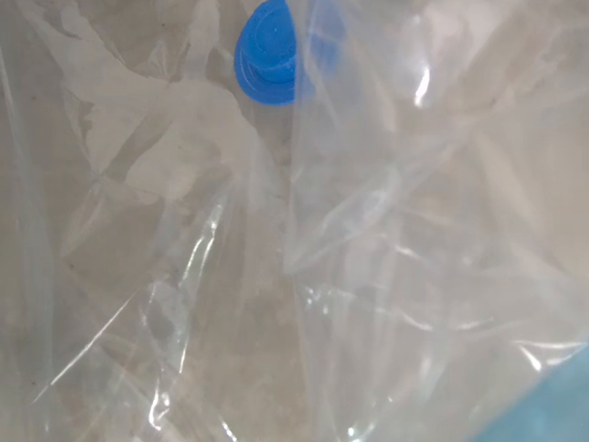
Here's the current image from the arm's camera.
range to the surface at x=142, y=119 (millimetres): 247
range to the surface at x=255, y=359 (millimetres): 210
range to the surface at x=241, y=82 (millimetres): 219
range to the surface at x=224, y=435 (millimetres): 212
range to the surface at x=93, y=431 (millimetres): 240
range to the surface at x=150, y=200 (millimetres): 238
